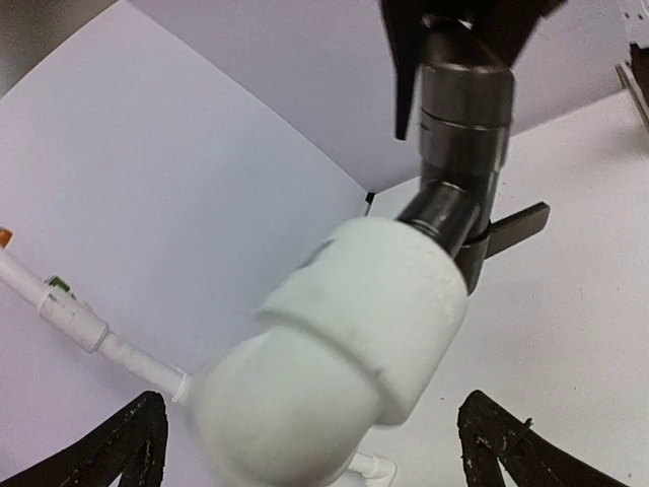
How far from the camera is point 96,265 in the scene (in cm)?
57.7

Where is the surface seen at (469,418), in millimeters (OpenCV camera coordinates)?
(46, 54, 87)

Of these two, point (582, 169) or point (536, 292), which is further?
point (582, 169)

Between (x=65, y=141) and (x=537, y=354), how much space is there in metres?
0.898

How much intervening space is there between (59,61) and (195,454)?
0.926 m

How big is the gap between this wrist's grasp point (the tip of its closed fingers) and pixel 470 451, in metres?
0.049

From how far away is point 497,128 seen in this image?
0.243 ft

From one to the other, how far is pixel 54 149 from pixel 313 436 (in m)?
0.775

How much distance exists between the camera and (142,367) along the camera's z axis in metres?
0.267

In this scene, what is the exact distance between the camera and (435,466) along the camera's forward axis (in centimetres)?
36.1

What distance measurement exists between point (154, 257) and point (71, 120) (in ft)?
1.179

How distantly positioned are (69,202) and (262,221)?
17.05 inches

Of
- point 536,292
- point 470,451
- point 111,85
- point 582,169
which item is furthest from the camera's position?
point 111,85

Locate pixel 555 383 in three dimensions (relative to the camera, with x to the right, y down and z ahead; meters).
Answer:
(0.276, 0.167, 0.307)

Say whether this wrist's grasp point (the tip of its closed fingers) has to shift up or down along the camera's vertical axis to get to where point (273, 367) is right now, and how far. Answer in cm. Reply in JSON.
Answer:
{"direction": "up", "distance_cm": 3.1}

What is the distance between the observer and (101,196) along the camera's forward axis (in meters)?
0.606

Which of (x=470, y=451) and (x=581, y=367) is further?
(x=581, y=367)

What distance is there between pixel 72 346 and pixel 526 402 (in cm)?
73.2

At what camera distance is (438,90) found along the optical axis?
0.076 metres

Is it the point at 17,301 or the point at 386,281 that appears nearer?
the point at 386,281

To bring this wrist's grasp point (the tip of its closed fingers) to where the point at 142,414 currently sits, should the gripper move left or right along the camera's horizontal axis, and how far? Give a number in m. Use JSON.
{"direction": "left", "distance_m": 0.048}

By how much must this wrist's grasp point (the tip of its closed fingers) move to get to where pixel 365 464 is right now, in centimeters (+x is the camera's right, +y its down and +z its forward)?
(6.3, 23.6, 27.9)

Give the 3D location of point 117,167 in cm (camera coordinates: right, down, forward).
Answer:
(-41.5, -14.6, 63.2)

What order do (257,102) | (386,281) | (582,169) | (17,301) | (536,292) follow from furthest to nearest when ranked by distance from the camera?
(257,102), (17,301), (582,169), (536,292), (386,281)

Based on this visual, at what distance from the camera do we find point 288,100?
83.8 cm

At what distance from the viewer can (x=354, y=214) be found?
95.6cm

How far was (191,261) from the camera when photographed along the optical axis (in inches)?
27.02
